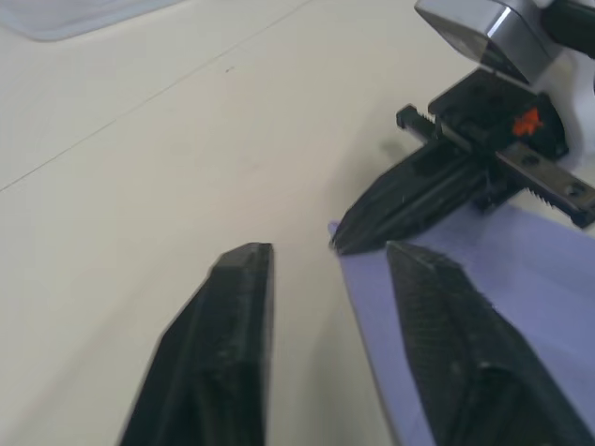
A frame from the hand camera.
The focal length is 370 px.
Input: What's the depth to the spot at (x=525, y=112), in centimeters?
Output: 15.3 cm.
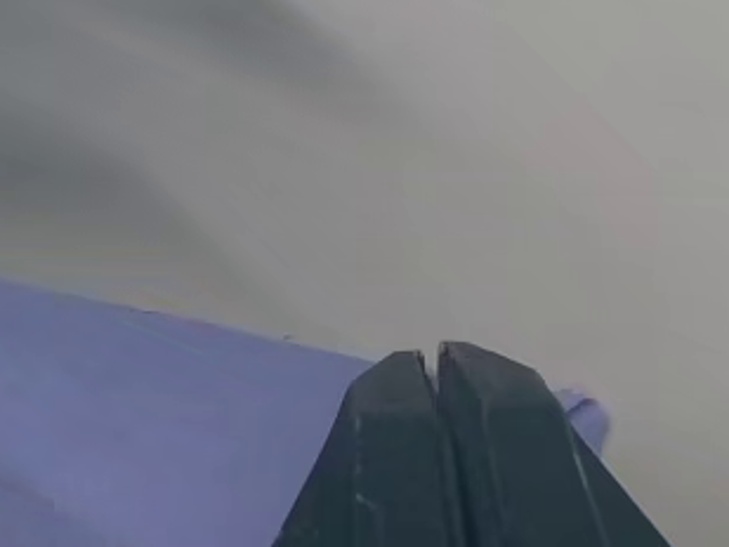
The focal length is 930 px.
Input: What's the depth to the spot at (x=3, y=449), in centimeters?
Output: 10.8 cm.
